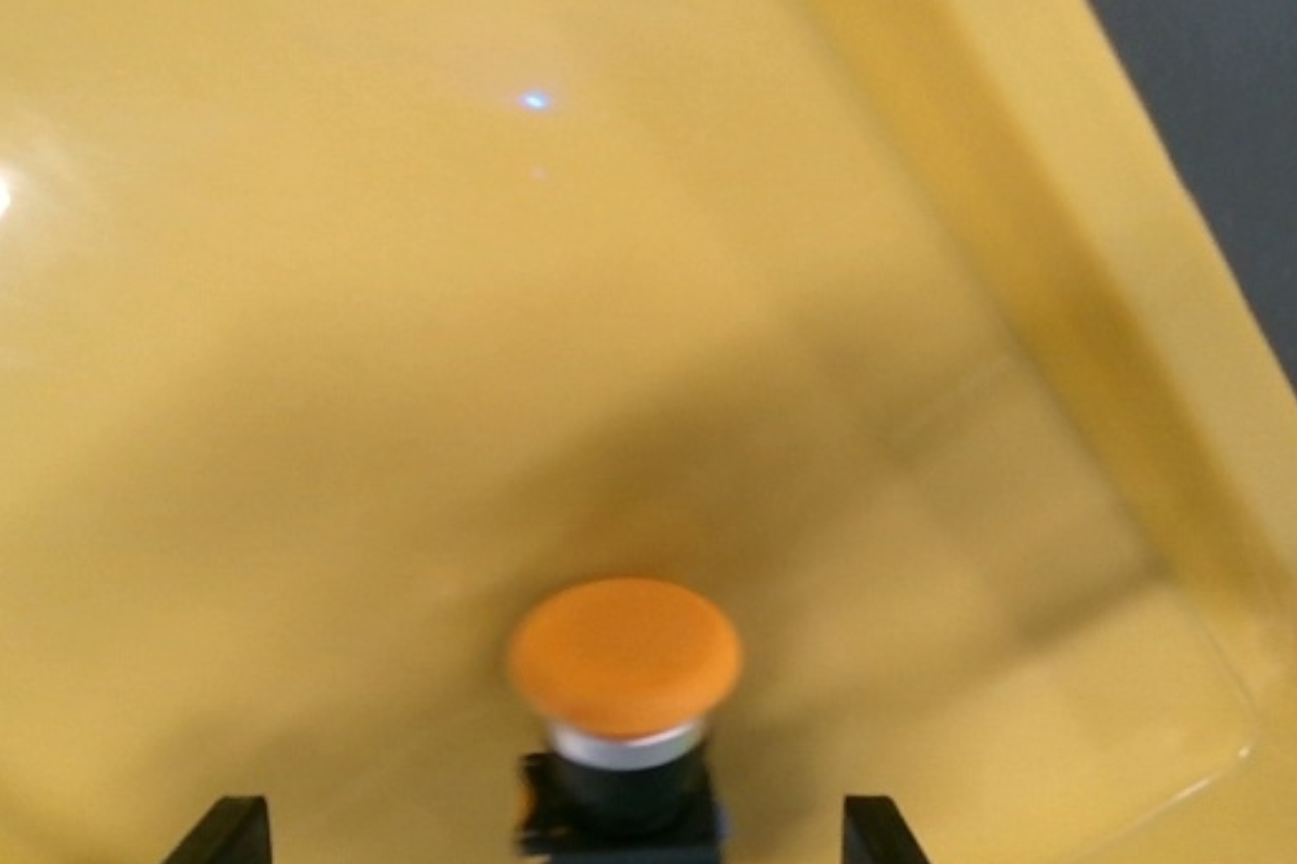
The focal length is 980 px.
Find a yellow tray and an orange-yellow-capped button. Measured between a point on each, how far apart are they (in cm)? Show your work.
Yellow tray: at (469, 250), depth ~ 15.7 cm
Orange-yellow-capped button: at (625, 658), depth ~ 16.3 cm
Offset in the image plane ~ 7.2 cm
Depth offset = 16.3 - 15.7 = 0.6 cm
Straight-line distance = sqrt(offset in the image plane**2 + depth offset**2) = sqrt(7.2**2 + 0.6**2) = 7.2 cm
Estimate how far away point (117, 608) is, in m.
0.180
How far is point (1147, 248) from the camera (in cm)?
14.3
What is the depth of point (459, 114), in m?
0.149
